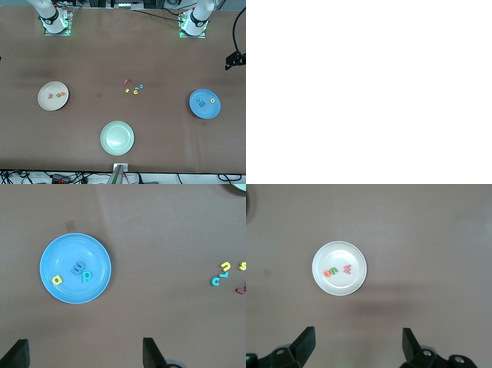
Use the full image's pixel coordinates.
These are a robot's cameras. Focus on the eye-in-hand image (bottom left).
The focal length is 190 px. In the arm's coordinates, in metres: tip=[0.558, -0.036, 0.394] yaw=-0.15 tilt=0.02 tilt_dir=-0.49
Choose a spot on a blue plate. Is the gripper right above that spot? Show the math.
Blue plate: at (72, 250)
Spot straight below the gripper: (92, 278)
Offset right in the picture ≈ -0.056 m
Offset up in the picture ≈ 0.080 m
Picture right, in the arm's axes = (cos(yaw), sin(yaw)) = (cos(-0.15), sin(-0.15)) = (0.989, -0.149)
Picture up, in the arm's axes = (-sin(yaw), cos(yaw)) = (0.149, 0.989)
Move = offset right × picture right + offset up × picture up = -0.056 × (0.989, -0.149) + 0.080 × (0.149, 0.989) = (-0.043, 0.087) m
Goal = tip + move = (0.558, -0.036) + (-0.043, 0.087) = (0.515, 0.051) m
Length of the move = √((-0.043)² + 0.087²) = 0.097 m
Lined up (within 0.02 m)? 0.097 ≥ 0.02, so no
